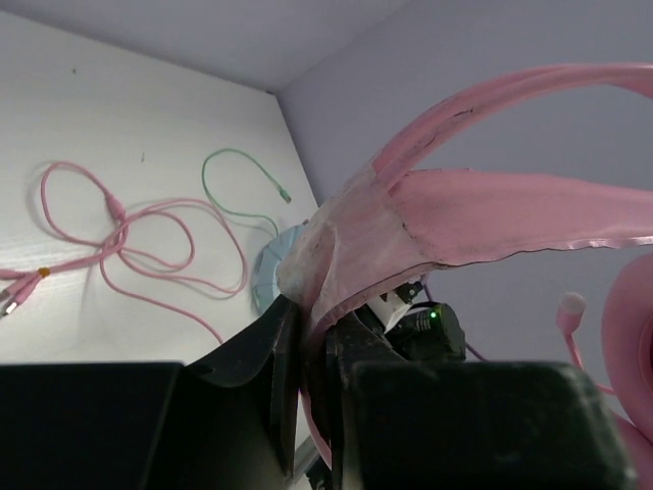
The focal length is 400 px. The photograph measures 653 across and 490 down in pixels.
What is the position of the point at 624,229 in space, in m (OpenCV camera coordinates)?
(0.078, -0.006, 0.104)

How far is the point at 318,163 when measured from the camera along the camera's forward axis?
3.162ft

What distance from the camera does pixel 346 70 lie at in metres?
0.895

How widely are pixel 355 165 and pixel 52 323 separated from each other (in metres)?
0.677

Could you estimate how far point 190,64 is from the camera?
73.5 cm

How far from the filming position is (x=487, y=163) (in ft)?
2.566

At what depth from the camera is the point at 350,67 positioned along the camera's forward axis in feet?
2.918

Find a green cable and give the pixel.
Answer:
(285, 196)

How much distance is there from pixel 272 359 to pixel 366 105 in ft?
2.897

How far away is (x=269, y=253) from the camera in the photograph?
69.3cm

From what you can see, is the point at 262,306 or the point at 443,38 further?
the point at 443,38

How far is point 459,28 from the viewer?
30.33 inches

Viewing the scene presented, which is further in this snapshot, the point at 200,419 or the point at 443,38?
the point at 443,38

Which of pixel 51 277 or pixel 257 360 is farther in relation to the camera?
pixel 51 277

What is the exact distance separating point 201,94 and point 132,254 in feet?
1.226

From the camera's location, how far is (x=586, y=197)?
108mm

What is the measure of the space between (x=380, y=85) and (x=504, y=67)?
0.824ft

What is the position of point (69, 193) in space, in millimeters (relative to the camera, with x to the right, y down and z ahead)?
(-310, -68, 472)
